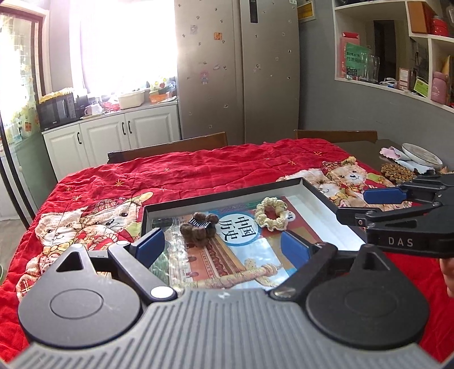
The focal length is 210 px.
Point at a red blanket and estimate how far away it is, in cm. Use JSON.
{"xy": [93, 208], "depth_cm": 40.6}
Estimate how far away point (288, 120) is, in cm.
154.1
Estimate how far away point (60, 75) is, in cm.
148.0
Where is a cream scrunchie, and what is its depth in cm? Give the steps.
Location: (279, 223)
Edges: (254, 214), (286, 214)
Size in pixels = 286 - 254 = 32 px
Real size ≈ 5.4 cm
Depth = focal length · real size / size in pixels = 210 · 5.4 / 32 = 35.4 cm
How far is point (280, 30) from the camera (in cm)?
120.0
